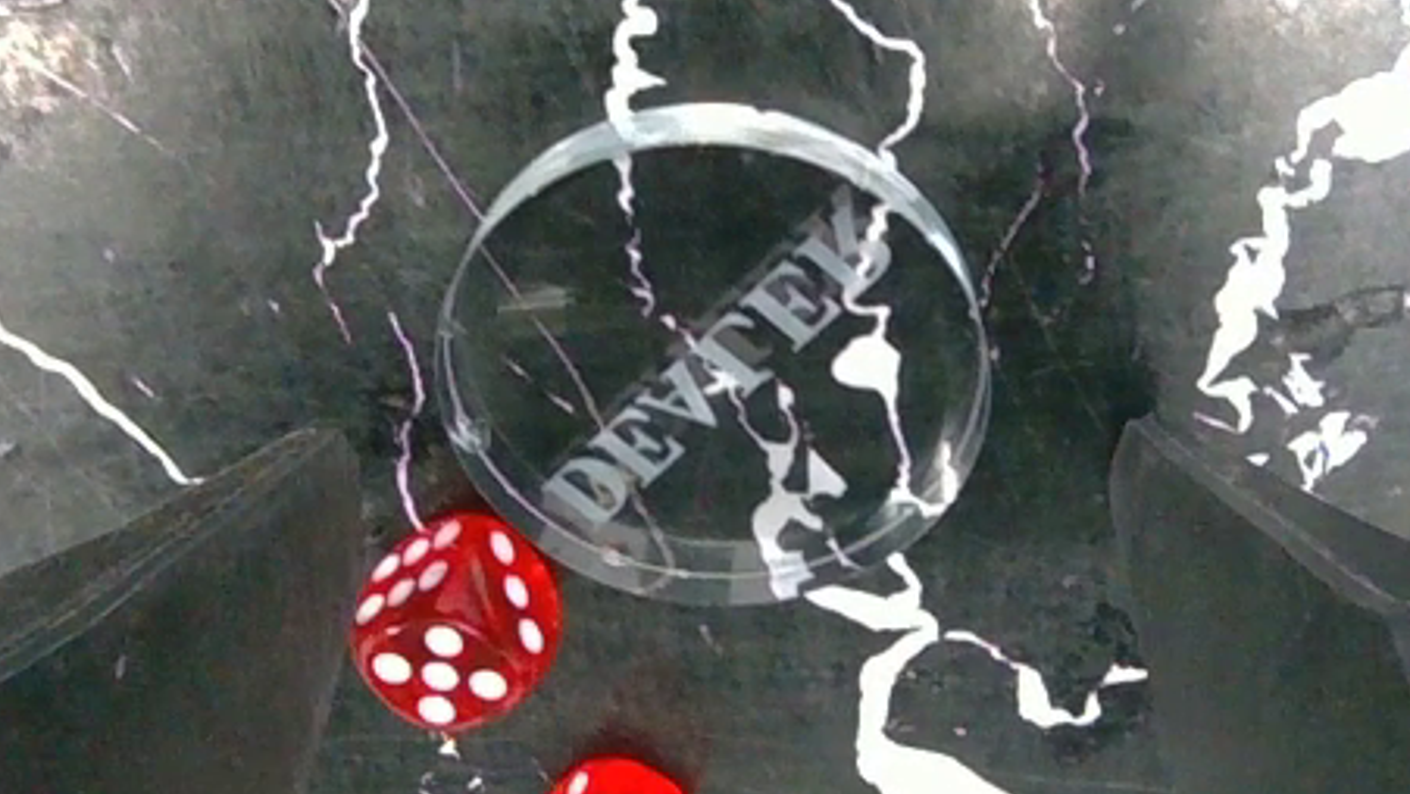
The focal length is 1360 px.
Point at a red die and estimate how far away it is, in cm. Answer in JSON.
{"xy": [458, 620], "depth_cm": 14.8}
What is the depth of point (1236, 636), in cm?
11.0
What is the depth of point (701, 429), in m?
0.151
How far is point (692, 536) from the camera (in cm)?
15.9
